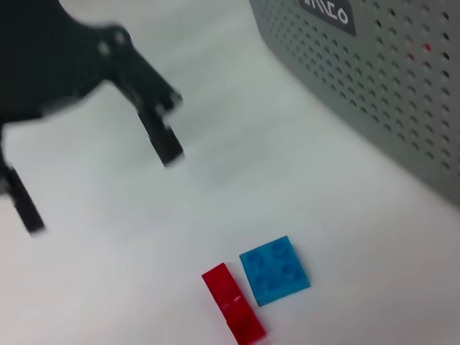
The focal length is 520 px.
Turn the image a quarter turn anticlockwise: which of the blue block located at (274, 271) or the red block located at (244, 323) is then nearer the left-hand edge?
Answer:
The blue block.
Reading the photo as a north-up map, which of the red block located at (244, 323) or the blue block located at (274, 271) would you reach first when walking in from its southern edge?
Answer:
The red block.
